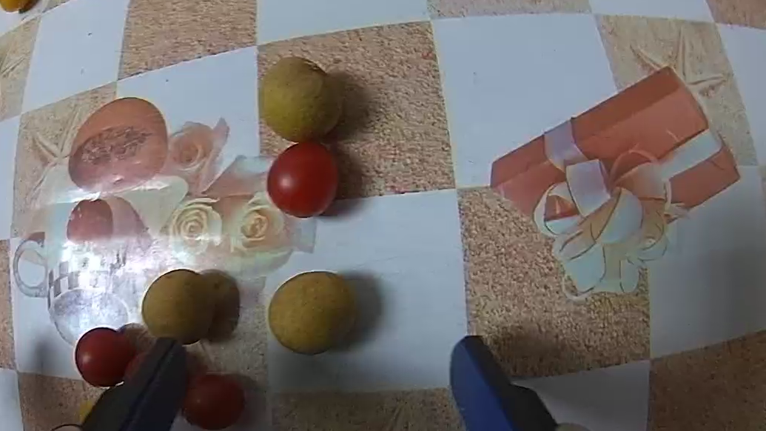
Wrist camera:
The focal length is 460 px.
How far should the jaws open to grab the red tomato at (x=301, y=178)? (in cm)
2.1
Looking at this photo, what's the depth of the brownish-green fruit at (x=314, y=309)? (in cm)
12.4
Before I do anything, I need to know how wide the brownish-green fruit at (x=314, y=309) is. (in cm)
2.5
Camera distance of the red tomato at (x=301, y=178)? (in cm)
13.4
